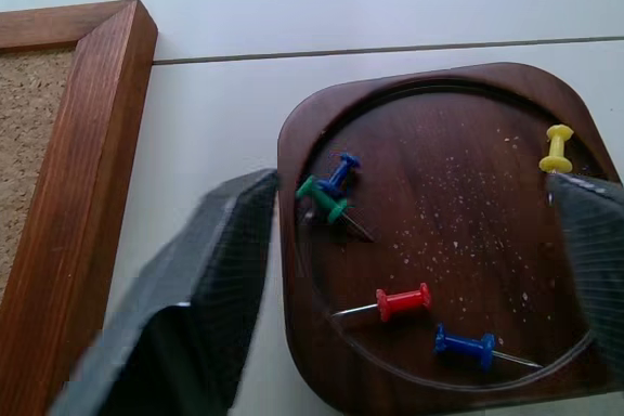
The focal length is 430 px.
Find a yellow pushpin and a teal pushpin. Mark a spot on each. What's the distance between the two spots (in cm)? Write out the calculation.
Yellow pushpin: pixel (559, 133), depth: about 14.4 cm
Teal pushpin: pixel (336, 209), depth: about 13.7 cm
Gap across the image: about 8.0 cm
Depth gap = 14.4 - 13.7 = 0.7 cm
Total distance = sqrt(gap across the image^2 + depth gap^2) = sqrt(8.0^2 + 0.7^2) = 8.0 cm
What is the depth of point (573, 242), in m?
0.089
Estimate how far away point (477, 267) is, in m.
0.131
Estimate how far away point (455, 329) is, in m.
0.121
